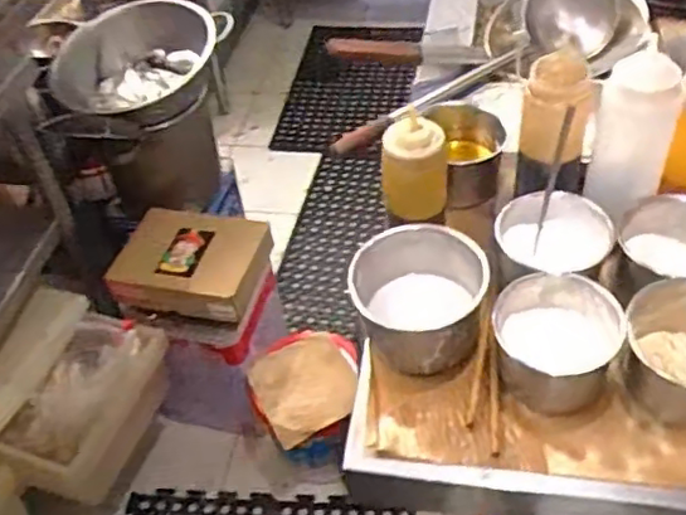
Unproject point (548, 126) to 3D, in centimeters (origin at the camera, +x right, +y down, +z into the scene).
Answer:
(21.5, -13.7, 76.4)

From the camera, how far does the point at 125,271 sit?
1376 mm

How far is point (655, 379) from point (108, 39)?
1229 millimetres

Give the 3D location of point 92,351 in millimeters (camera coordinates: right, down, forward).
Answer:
(-453, 171, 1332)

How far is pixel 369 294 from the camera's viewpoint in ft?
2.739

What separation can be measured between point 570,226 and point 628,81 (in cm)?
16.3

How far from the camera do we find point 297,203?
214.1 centimetres

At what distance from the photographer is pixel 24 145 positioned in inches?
49.37

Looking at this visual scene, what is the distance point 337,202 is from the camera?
2.093m

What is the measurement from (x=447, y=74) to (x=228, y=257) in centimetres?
55.9

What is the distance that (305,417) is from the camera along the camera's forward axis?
53.70 inches

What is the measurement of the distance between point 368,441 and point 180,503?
93.8 cm

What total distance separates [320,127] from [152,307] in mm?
987

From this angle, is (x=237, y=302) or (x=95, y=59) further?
(x=95, y=59)

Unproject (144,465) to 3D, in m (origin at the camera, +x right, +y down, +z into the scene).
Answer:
(-0.444, 0.463, 1.647)

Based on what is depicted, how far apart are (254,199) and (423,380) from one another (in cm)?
145.3

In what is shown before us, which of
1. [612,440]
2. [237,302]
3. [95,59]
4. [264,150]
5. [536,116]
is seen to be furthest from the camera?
[264,150]

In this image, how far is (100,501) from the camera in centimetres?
156.2

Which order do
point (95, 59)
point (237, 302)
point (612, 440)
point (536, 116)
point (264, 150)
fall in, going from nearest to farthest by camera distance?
point (612, 440), point (536, 116), point (237, 302), point (95, 59), point (264, 150)

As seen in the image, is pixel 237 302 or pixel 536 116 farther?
pixel 237 302

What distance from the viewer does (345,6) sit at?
2697 millimetres

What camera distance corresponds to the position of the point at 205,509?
4.949ft

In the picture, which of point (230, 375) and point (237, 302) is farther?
point (230, 375)
